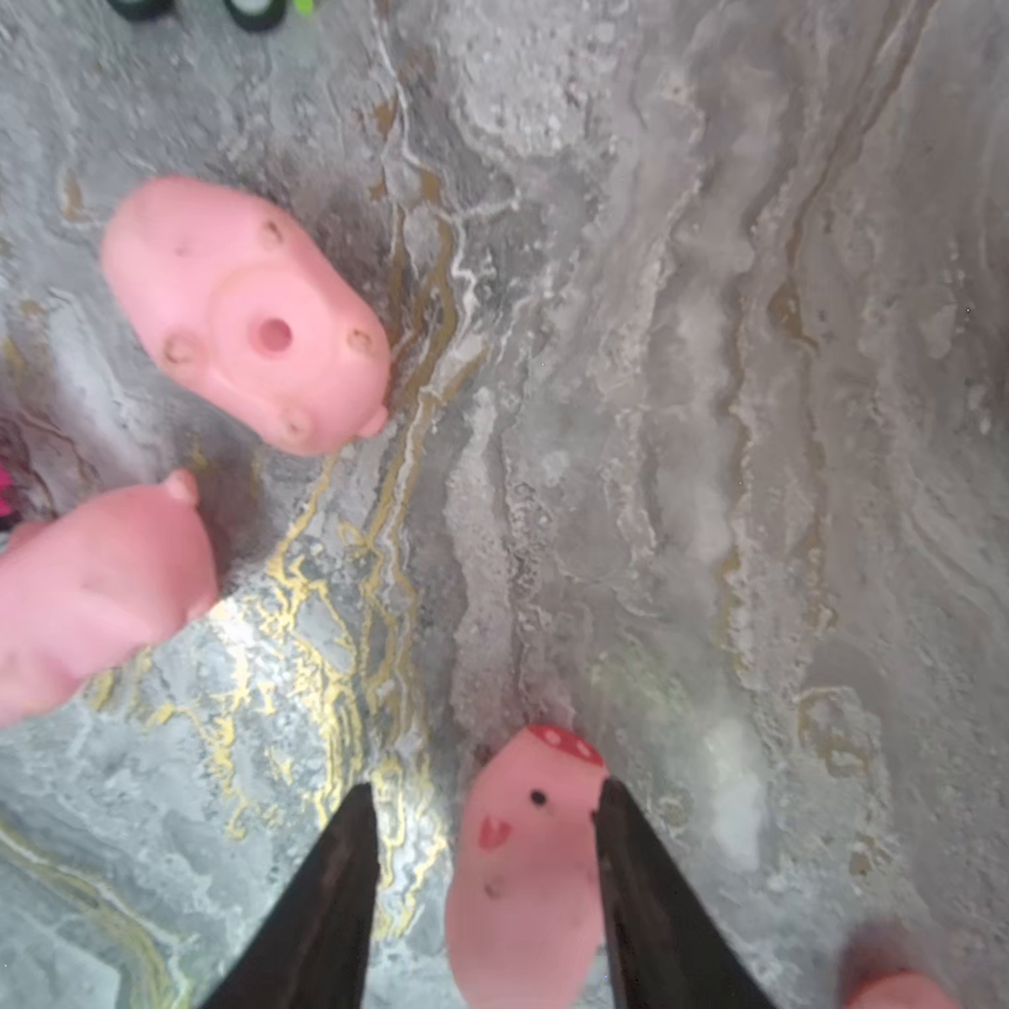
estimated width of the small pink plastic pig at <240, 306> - 3.0 cm.
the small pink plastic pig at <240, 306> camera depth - 8.8 cm.
